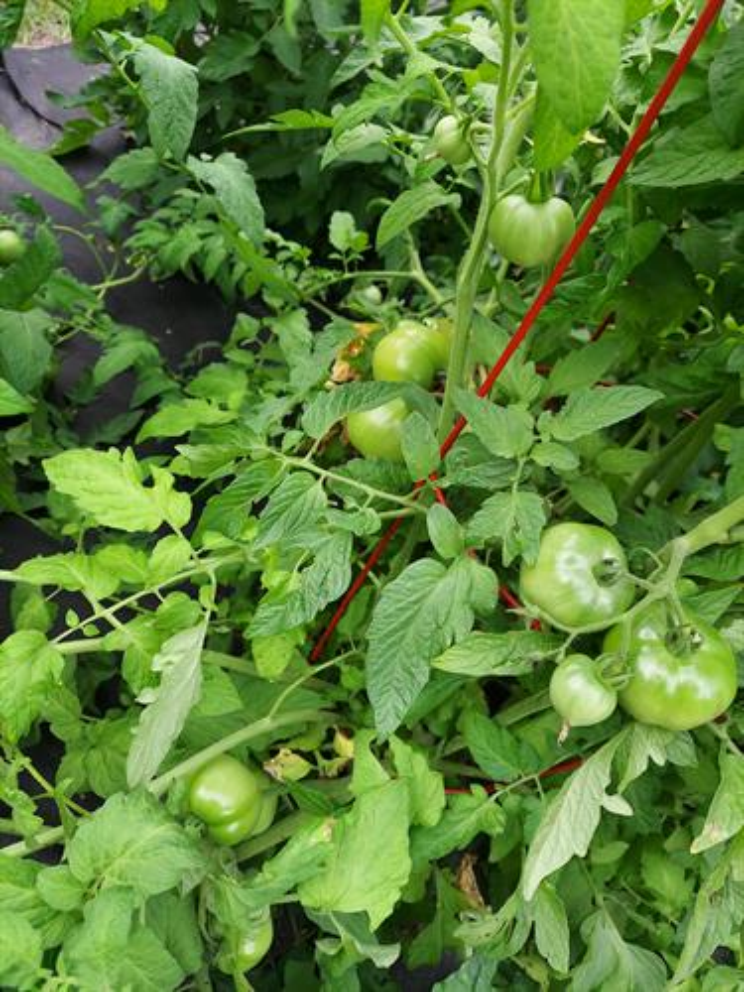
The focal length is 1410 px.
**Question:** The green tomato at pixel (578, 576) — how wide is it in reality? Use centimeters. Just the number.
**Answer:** 6.3

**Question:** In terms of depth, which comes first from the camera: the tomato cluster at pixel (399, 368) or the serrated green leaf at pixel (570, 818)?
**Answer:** serrated green leaf

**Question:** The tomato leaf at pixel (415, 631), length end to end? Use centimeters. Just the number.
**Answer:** 10.0

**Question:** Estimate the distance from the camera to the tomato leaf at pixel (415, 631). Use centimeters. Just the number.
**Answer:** 75.6

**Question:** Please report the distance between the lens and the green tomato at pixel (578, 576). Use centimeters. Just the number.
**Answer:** 77.3

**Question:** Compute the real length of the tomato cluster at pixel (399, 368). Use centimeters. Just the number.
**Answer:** 9.7

